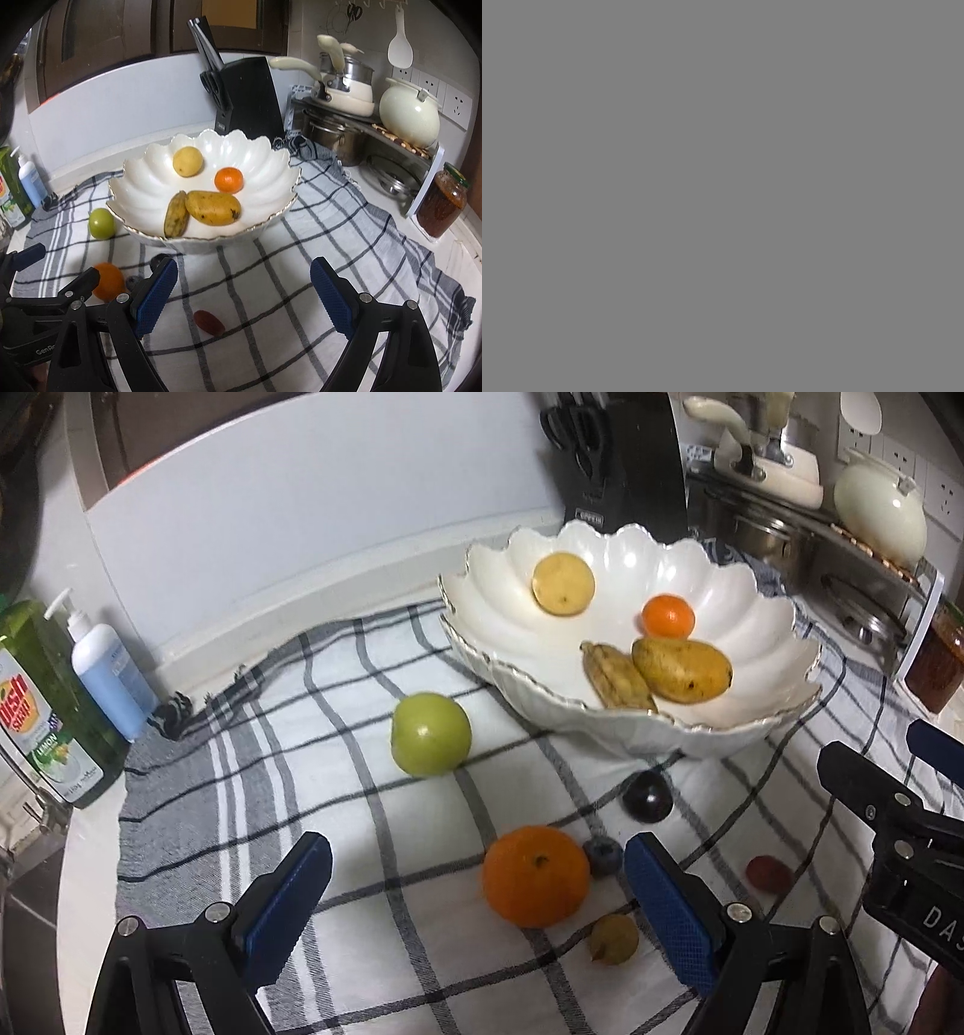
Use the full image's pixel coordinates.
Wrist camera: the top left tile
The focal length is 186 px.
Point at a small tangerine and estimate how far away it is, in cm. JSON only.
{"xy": [229, 180], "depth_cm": 28.6}
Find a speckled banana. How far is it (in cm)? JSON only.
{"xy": [176, 214], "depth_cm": 23.1}
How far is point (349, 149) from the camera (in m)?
0.383
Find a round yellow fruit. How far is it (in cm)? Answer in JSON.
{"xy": [187, 161], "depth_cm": 31.0}
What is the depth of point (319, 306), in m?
0.175
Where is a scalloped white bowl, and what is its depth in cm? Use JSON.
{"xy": [136, 169], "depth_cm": 28.6}
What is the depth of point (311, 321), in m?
0.162
